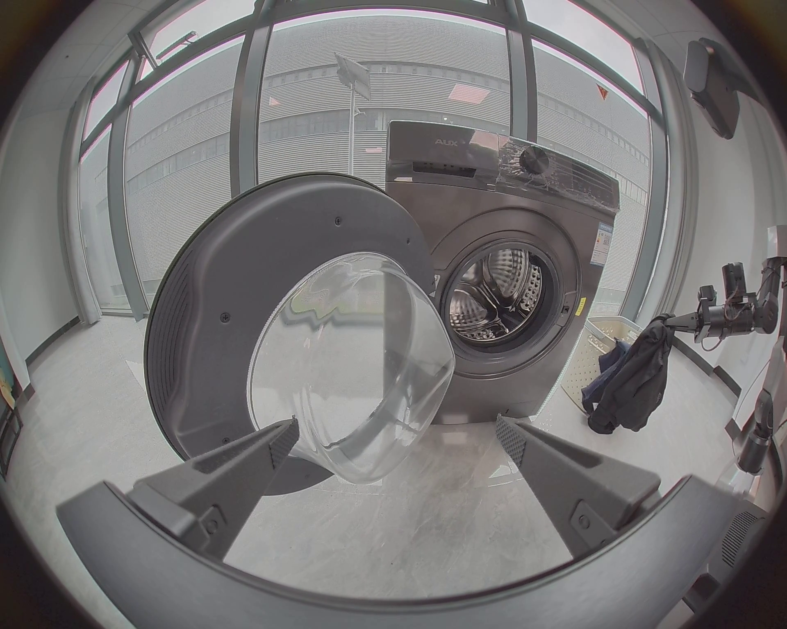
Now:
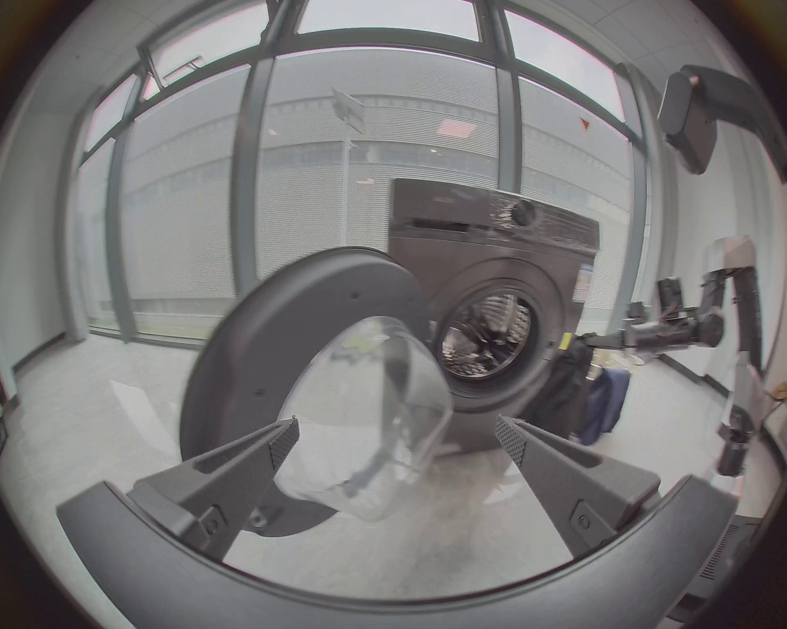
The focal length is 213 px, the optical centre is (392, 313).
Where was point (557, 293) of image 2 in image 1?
[573, 252]
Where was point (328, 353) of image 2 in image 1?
[313, 283]
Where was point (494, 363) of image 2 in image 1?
[505, 330]
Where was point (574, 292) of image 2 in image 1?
[593, 253]
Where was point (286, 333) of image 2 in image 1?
[256, 251]
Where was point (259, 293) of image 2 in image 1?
[230, 211]
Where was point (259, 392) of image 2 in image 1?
[225, 316]
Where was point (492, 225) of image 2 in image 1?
[500, 171]
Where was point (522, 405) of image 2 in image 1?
[533, 375]
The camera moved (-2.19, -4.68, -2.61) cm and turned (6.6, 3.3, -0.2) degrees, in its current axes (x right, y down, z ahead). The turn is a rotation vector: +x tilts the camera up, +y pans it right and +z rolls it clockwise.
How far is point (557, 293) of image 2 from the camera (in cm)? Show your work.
In image 1: (573, 252)
Lens distortion: too large to triangulate
Estimated depth ≈ 47.8 cm
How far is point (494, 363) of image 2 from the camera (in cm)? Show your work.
In image 1: (505, 330)
Lens distortion: too large to triangulate
Estimated depth ≈ 77.9 cm
